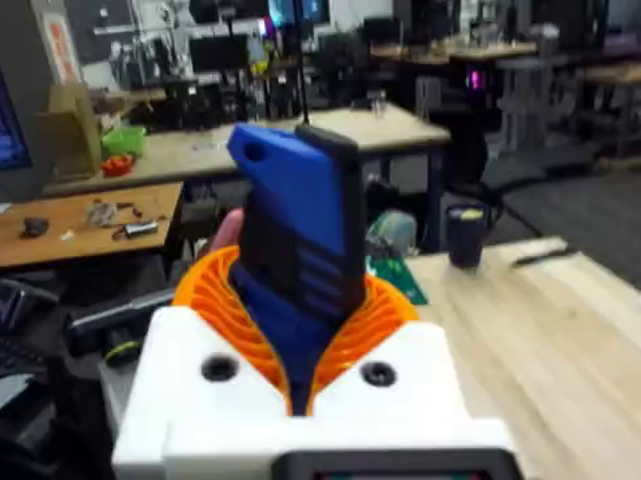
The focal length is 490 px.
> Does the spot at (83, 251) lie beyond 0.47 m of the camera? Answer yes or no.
yes
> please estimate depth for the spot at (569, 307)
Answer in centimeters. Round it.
Its depth is about 75 cm.
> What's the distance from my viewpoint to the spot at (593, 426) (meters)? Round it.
I'd estimate 0.55 m.
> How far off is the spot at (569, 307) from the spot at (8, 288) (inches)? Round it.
Around 34 in.
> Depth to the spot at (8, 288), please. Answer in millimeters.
The spot at (8, 288) sits about 733 mm away.
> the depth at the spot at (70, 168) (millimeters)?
Maybe 1783 mm.
